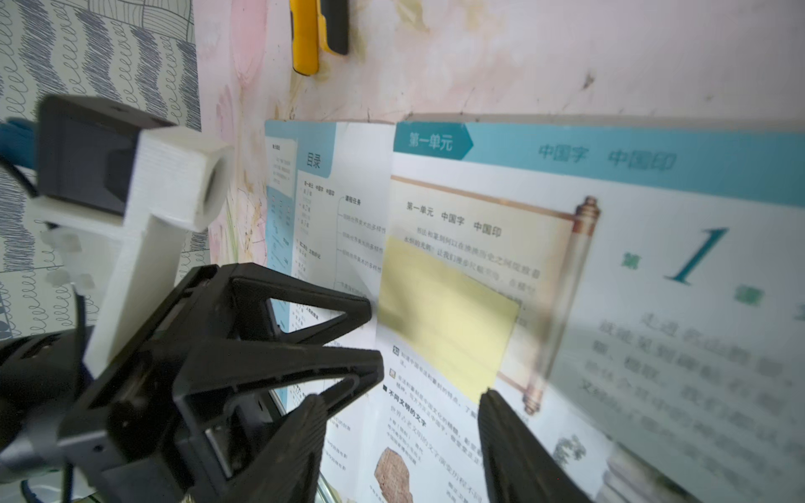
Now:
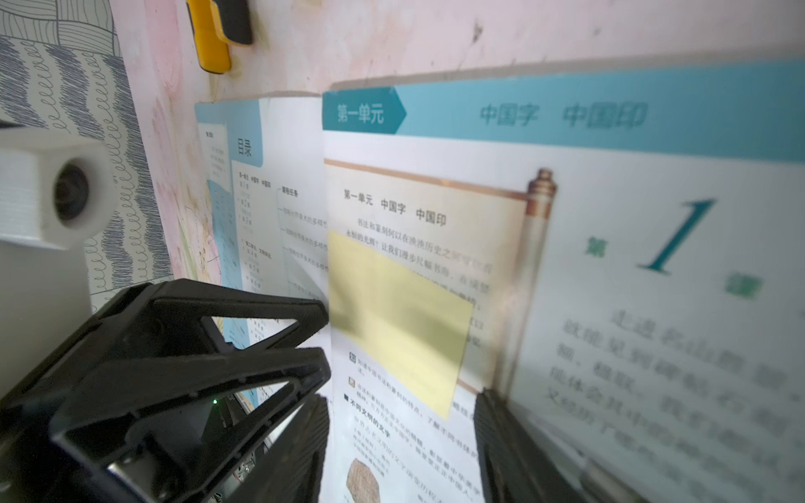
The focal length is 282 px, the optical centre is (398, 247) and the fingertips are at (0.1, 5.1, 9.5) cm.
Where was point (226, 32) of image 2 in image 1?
[328, 42]
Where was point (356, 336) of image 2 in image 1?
[402, 331]
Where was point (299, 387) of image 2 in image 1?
[358, 384]
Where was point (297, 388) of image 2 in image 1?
[356, 385]
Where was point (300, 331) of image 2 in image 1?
[347, 323]
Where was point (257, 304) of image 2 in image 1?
[316, 294]
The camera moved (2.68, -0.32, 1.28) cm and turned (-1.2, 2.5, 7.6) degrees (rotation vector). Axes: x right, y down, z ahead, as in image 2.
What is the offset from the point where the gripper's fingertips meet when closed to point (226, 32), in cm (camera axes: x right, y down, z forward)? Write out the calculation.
Same point in image 1: (328, 42)
Lens distortion: small
With the camera's turn undone = (328, 42) rotated by (1.2, -2.5, -7.6) degrees = (286, 42)
Disparity in x = 286 − 226 = 60 px
Pixels from centre = 286 − 398 = -112 px
Depth = (focal length × move right − pixels from centre × move ahead) / disparity = (282 × 2.68 − (-112) × 1.28) / 60 = (755.76 − (-143.36)) / 60 = 899.12 / 60 = 15.0 cm
Right of the camera ≈ -9.2 cm
Down from the camera ≈ -10.7 cm
Offset = (right, down, depth) − fingertips = (-9.2, -10.7, 15.0) − (0.1, 5.1, 9.5) = (-9.3, -15.8, 5.5) cm
If I closed now, would that point be between the fingertips? no
